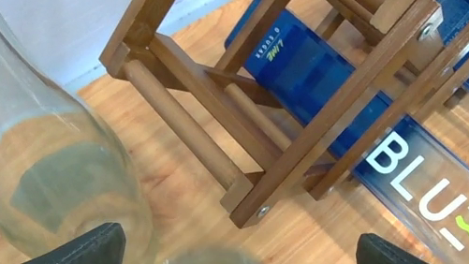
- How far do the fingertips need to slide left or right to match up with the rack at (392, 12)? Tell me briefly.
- Taken left-right from the claw, the rack at (392, 12) is located 5.7 centimeters to the right.
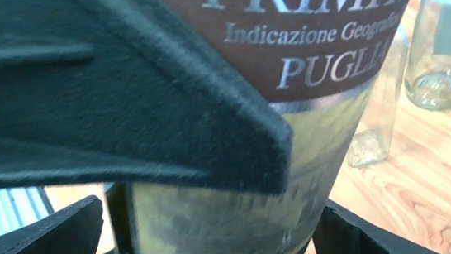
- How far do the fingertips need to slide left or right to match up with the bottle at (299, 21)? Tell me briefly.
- Taken left-right from the claw, the bottle at (299, 21) is located 1.8 centimeters to the right.
